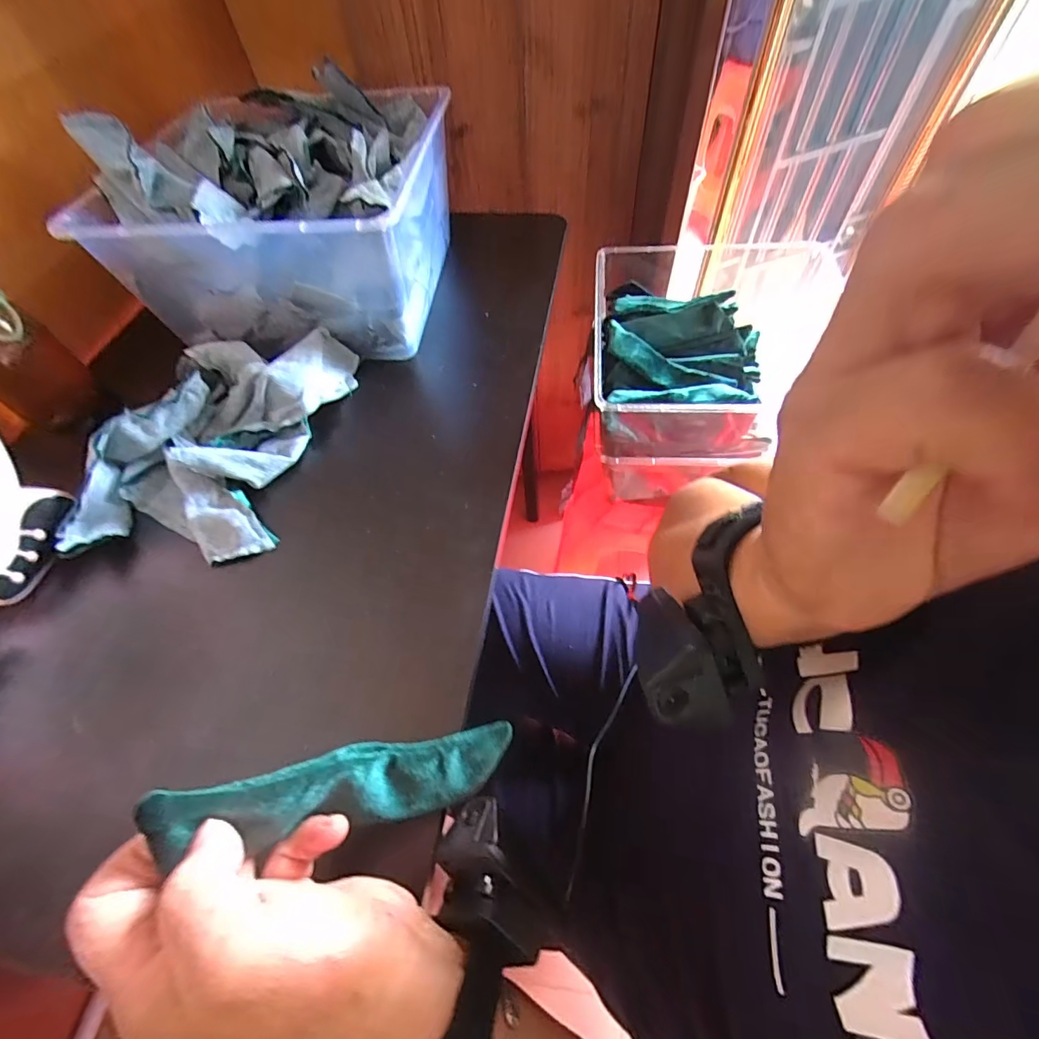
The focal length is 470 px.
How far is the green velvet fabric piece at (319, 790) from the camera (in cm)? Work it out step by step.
Edges: (138, 832), (510, 743)
Real size ≈ 18.9 cm
Size in the image = sqrt((510 - 138)^2 + (832 - 743)^2) = 382 px
Depth = focal length * real size / size in the image = 470 * 18.9 / 382 = 23.3 cm
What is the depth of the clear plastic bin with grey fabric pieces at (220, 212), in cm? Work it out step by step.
Edges: (47, 222), (450, 222)
Real size ≈ 42.5 cm
Size in the image = 450 - 47 = 403 px
Depth = focal length * real size / size in the image = 470 * 42.5 / 403 = 49.6 cm
